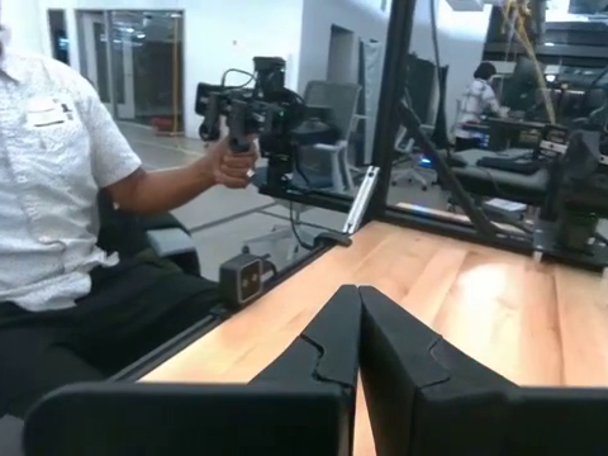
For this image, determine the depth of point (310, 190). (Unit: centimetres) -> 96.7 centimetres
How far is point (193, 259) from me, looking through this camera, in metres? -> 1.117 metres
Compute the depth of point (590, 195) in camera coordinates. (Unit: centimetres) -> 64.1 centimetres
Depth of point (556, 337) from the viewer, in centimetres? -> 46.4 centimetres
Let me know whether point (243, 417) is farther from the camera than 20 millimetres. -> yes
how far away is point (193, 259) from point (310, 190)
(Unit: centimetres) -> 38.7 centimetres
